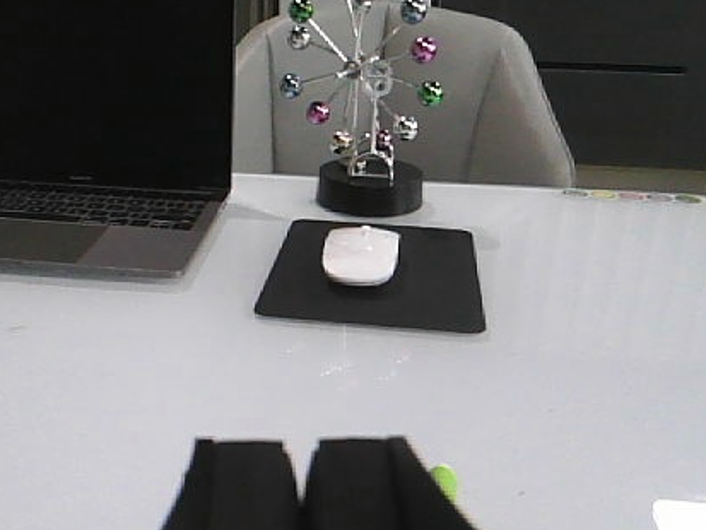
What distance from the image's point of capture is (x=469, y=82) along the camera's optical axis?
3.405 ft

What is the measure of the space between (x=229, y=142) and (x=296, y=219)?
0.344ft

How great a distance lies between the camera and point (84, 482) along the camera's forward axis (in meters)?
0.41

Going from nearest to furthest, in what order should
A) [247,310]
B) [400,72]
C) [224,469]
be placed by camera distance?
[224,469], [247,310], [400,72]

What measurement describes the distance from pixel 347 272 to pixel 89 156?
1.123ft

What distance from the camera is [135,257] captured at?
2.163ft

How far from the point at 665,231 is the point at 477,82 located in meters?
0.33

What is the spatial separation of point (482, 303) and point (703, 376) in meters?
0.15

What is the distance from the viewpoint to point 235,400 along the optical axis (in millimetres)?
490

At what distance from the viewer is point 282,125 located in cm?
106.2

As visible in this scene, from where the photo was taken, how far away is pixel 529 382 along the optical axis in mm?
531

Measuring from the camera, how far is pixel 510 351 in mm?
568

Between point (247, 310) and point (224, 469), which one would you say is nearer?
point (224, 469)

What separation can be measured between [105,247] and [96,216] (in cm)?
7.6

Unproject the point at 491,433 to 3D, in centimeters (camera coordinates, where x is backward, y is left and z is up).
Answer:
(-47.6, -7.7, -9.4)

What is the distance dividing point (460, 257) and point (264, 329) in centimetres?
21.1

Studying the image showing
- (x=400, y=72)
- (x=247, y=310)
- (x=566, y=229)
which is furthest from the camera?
(x=400, y=72)

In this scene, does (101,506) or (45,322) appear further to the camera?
(45,322)

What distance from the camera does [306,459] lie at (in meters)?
0.44

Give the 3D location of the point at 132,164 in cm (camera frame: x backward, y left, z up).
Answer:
(-82.4, 21.9, 9.9)

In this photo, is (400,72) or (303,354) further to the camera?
(400,72)

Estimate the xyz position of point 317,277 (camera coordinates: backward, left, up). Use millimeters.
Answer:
(-659, 28, -10)

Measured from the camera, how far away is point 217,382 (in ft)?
1.67
